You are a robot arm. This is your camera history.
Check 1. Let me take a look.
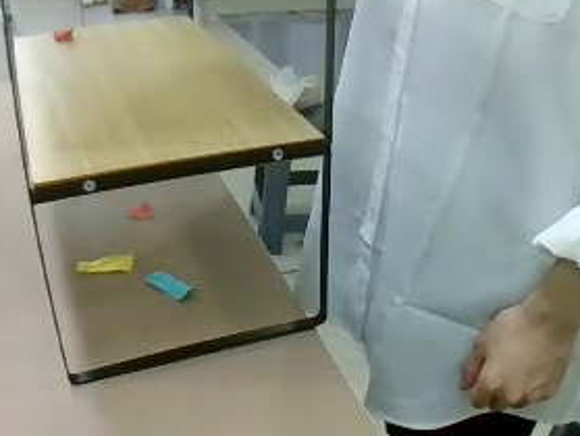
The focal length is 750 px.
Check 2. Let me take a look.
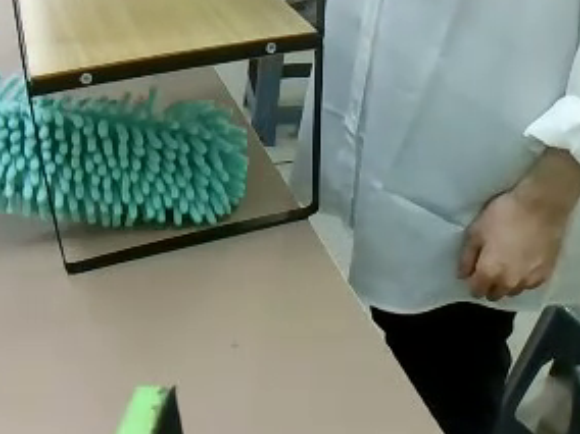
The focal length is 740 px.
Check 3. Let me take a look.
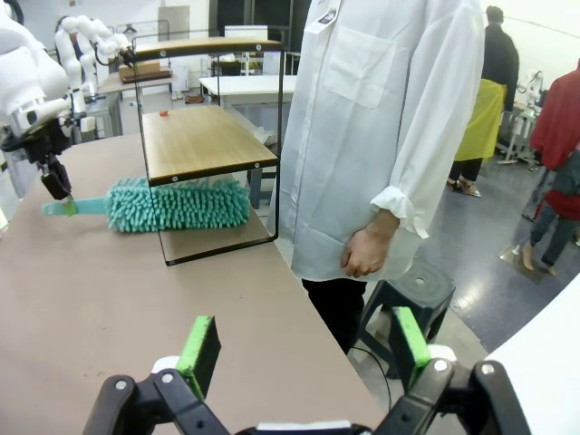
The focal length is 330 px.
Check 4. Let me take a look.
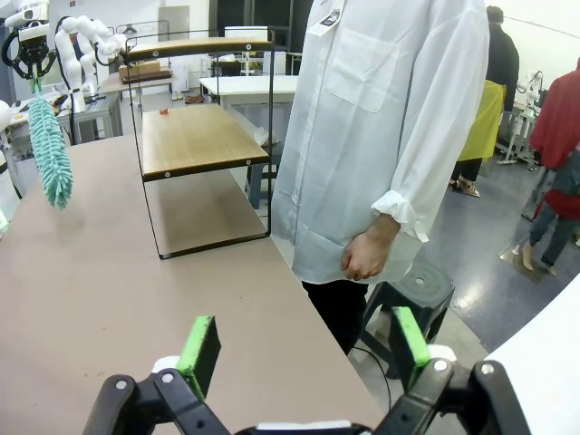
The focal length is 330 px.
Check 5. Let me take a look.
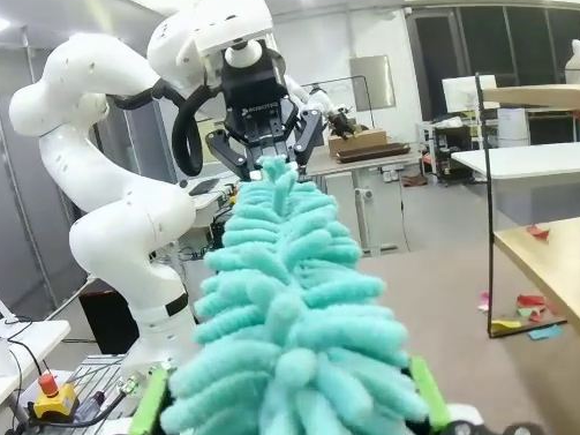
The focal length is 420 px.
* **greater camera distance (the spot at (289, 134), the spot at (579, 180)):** the spot at (579, 180)
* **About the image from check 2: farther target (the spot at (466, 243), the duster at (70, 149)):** the spot at (466, 243)
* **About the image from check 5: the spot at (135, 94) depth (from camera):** 0.669 metres
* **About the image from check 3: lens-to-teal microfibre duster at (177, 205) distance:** 0.600 metres
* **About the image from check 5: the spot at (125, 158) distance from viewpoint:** 4.880 metres
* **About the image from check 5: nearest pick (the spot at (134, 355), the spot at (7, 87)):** the spot at (134, 355)
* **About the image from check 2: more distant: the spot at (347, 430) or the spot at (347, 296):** the spot at (347, 296)
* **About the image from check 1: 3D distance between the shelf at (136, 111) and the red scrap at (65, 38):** 0.263 metres
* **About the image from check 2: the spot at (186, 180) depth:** 0.575 metres
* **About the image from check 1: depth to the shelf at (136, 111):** 0.568 metres
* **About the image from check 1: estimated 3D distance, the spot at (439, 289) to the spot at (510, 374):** 0.111 metres
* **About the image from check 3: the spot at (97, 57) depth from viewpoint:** 1.969 metres
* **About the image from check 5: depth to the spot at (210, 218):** 2.272 metres
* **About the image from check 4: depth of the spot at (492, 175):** 3.149 metres
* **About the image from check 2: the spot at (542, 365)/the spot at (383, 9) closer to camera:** the spot at (383, 9)
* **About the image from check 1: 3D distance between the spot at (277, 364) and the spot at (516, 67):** 0.297 metres
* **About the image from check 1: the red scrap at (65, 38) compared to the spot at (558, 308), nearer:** the spot at (558, 308)
